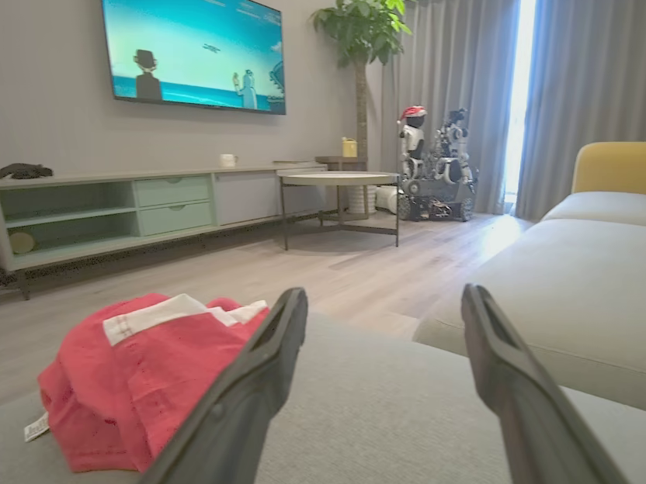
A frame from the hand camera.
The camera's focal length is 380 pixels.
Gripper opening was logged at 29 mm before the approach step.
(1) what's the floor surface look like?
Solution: It has a light wood-grain plank look.
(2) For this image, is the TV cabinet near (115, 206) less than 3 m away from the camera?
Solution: Yes.
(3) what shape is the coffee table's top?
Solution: The table top is round.
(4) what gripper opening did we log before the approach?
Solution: 29 mm
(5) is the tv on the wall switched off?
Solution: No, it's on.
